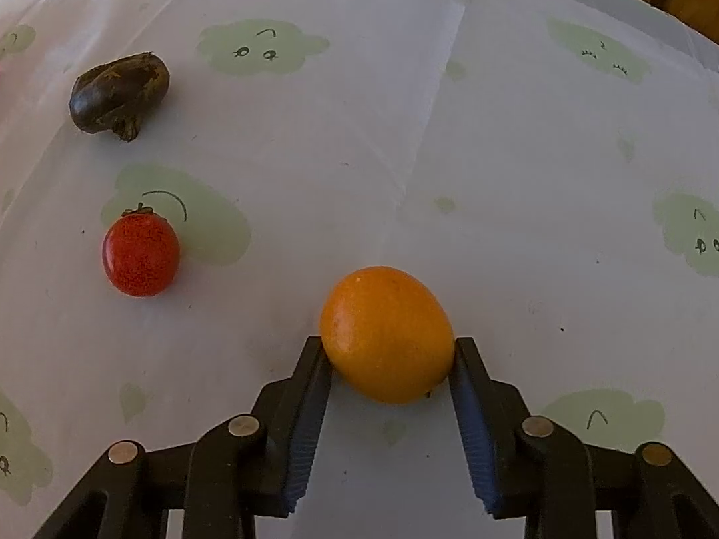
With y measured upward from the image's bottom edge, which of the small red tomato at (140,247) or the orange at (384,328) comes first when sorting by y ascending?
the orange

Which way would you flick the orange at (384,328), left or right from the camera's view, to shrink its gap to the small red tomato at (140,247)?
left

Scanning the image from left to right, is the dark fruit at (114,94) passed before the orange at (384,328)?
yes

